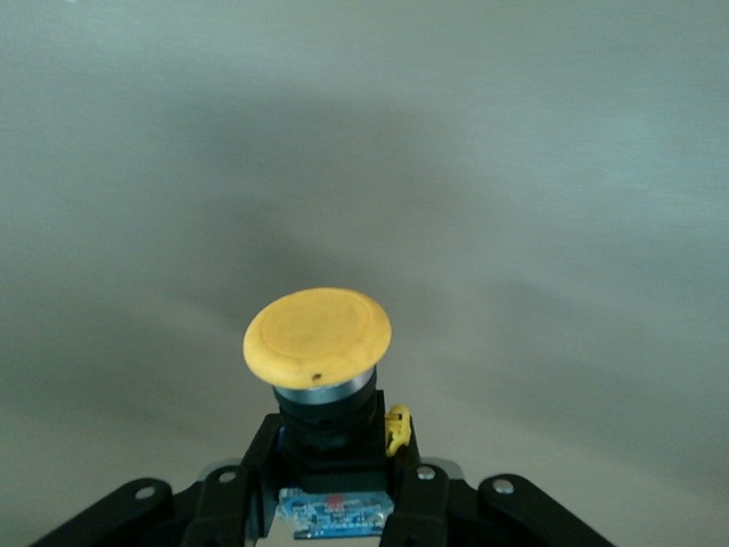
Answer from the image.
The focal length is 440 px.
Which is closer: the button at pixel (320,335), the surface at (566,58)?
the button at pixel (320,335)

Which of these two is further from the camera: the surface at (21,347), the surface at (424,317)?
the surface at (21,347)

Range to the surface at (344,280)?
about 10.0 inches

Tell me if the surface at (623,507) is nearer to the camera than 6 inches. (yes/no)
no

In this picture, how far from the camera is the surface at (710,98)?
about 7.9 inches

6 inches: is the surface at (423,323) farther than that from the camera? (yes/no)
yes

